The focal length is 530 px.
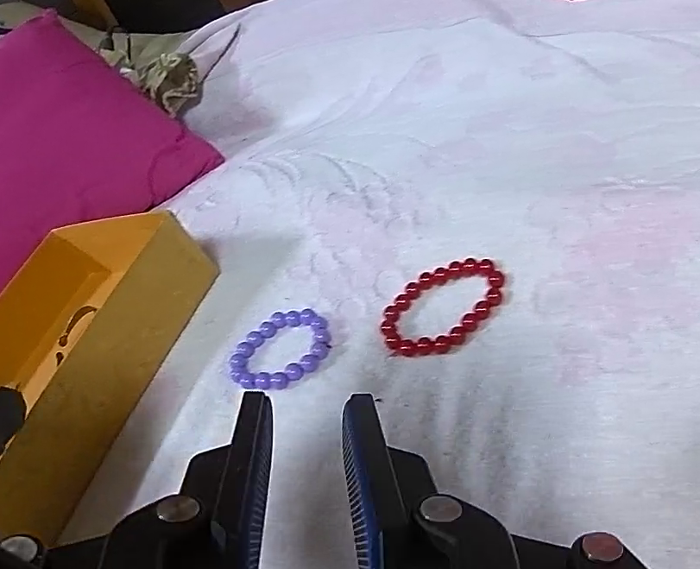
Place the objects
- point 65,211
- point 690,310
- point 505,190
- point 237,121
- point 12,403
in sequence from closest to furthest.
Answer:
point 12,403, point 690,310, point 505,190, point 65,211, point 237,121

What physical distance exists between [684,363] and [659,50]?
0.990ft

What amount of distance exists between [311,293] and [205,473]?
0.236 metres

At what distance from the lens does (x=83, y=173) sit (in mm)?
496

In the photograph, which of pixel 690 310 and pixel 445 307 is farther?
pixel 445 307

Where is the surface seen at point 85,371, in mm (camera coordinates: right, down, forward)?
(-155, 53, 284)

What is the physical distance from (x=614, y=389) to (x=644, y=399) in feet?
0.047

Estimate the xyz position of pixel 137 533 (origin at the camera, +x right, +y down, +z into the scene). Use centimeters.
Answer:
(-3.1, 3.8, 7.0)

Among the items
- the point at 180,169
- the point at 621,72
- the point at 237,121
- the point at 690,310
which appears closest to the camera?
the point at 690,310

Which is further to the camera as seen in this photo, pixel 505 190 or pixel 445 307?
pixel 505 190

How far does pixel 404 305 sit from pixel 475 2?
1.236 feet

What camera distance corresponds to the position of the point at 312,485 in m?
0.231

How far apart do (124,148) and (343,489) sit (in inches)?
17.62

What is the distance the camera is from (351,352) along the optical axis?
28.4cm

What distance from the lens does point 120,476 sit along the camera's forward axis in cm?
27.6

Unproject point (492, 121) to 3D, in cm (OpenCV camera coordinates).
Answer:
(11.1, -12.3, 38.4)

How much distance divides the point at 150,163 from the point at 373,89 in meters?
0.250

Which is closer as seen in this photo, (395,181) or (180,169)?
(395,181)

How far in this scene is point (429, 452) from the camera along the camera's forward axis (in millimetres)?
223

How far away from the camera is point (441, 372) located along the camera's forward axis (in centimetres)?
25.3

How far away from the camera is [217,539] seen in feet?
0.245

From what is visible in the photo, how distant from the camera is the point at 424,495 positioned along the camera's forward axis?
88 millimetres

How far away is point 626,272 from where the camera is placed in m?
0.237
